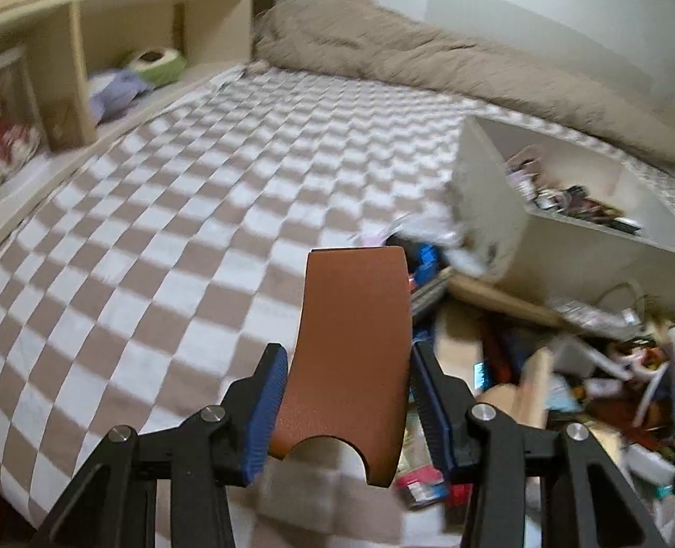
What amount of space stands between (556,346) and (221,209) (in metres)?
0.33

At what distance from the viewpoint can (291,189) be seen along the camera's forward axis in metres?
0.38

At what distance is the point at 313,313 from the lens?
12.8 centimetres

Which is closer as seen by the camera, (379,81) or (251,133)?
(251,133)

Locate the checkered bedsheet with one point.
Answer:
(178, 233)

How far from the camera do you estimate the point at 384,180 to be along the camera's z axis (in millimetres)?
426

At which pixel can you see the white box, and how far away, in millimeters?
(587, 244), 195 millimeters

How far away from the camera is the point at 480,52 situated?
82.8cm

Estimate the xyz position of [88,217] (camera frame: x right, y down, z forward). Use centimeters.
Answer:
(-28.3, -6.3, 28.6)

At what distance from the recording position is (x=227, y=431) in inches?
2.87

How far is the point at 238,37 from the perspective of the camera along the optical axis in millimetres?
789

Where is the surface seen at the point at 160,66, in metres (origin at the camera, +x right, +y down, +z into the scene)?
(-0.414, -0.477, 0.558)

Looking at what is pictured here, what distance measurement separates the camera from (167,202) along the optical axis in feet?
1.05

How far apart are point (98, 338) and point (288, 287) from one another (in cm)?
15.8

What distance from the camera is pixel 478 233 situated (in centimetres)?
30.0

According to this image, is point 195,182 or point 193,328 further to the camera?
point 195,182

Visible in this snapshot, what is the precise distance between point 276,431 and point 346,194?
32.5 centimetres

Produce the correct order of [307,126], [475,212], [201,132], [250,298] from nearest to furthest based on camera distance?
1. [250,298]
2. [475,212]
3. [201,132]
4. [307,126]

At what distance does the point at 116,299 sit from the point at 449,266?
0.27m
